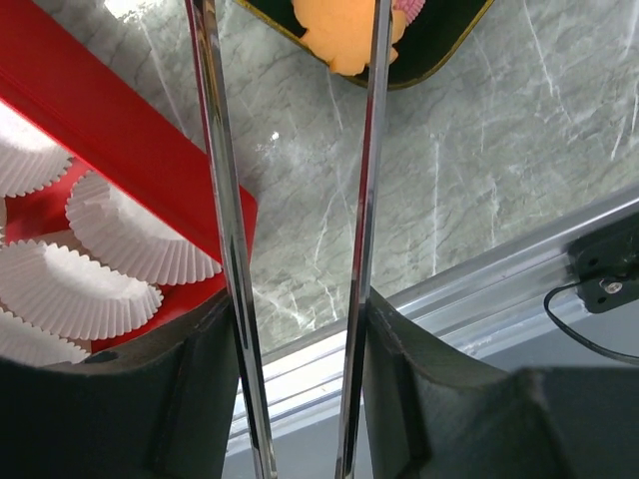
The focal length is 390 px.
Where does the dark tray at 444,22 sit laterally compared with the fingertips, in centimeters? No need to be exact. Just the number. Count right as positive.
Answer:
6
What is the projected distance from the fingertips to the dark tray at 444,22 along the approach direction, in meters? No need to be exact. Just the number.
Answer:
0.09
